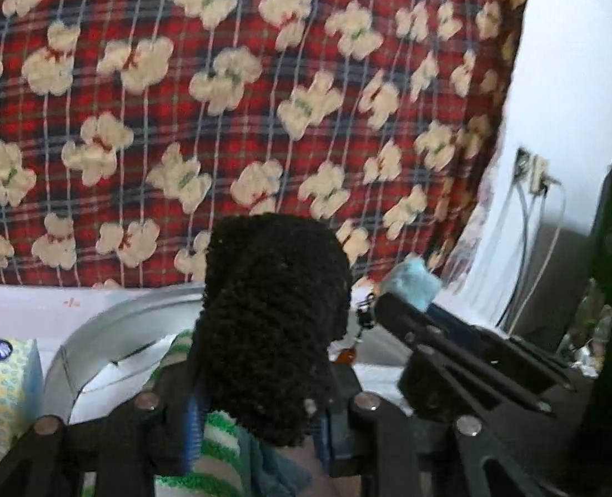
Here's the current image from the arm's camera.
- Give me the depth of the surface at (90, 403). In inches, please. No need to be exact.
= 8
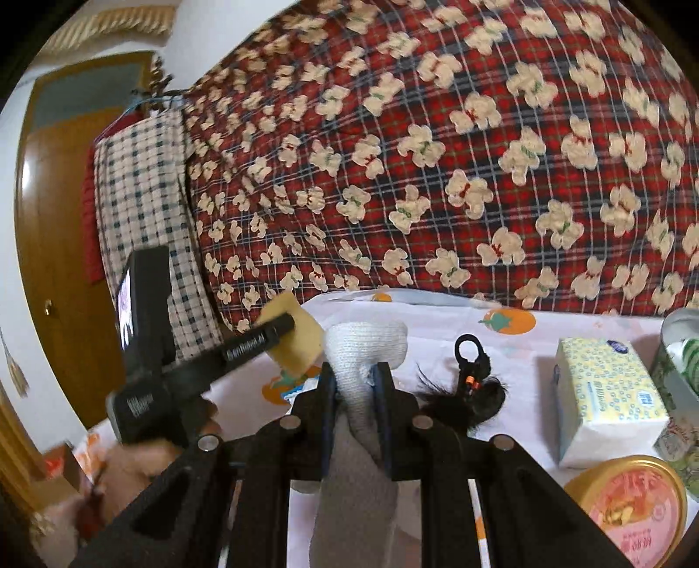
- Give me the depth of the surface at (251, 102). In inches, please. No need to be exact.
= 20
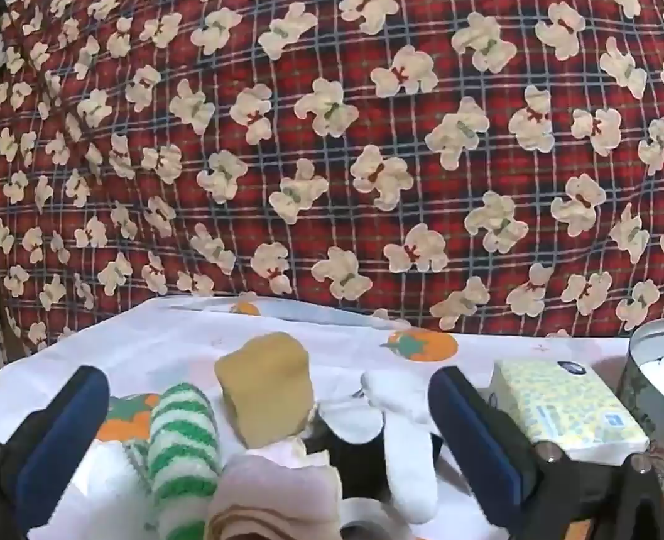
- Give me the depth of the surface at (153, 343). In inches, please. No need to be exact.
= 17
